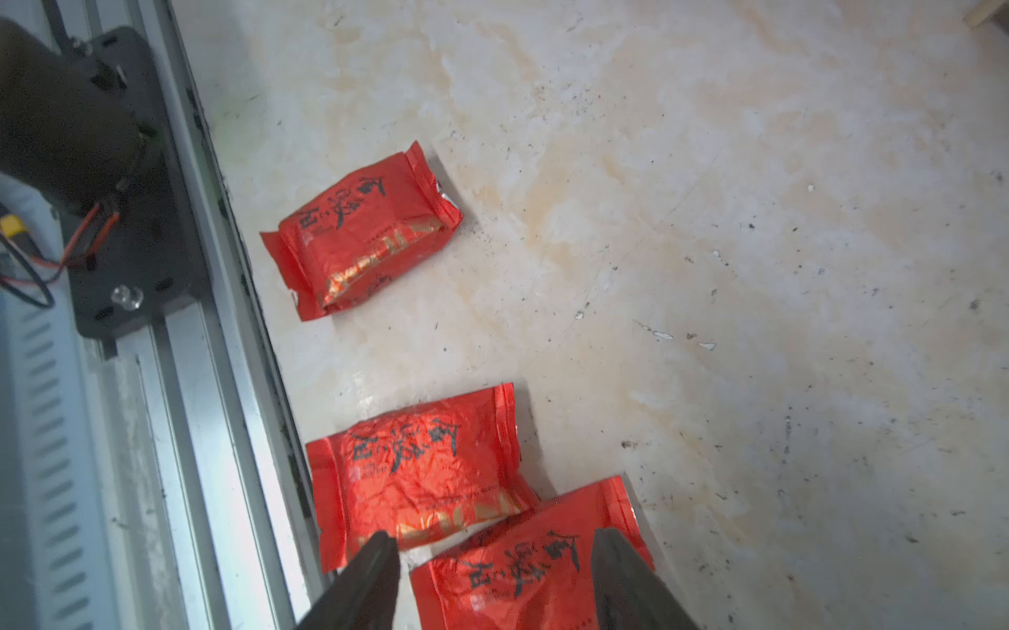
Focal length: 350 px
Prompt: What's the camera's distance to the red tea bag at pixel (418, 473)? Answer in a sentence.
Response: The image puts the red tea bag at pixel (418, 473) at a depth of 15.3 cm.

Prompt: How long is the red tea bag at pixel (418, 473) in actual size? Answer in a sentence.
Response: At full length, the red tea bag at pixel (418, 473) measures close to 9.4 cm.

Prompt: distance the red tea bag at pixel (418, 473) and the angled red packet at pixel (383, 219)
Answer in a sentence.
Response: In the real scene, the red tea bag at pixel (418, 473) and the angled red packet at pixel (383, 219) are separated by 11.5 cm, point to point.

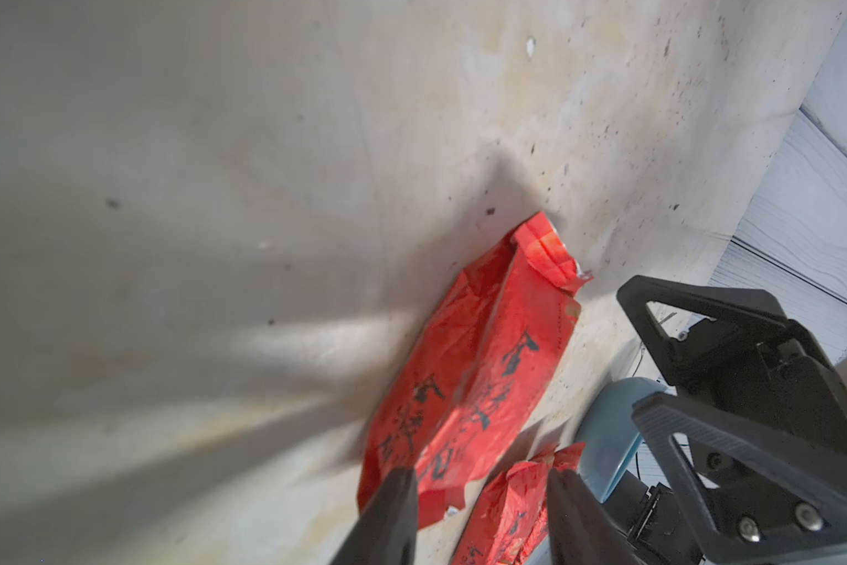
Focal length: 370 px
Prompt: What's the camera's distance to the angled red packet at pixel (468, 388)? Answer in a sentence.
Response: The image puts the angled red packet at pixel (468, 388) at a depth of 9.2 cm.

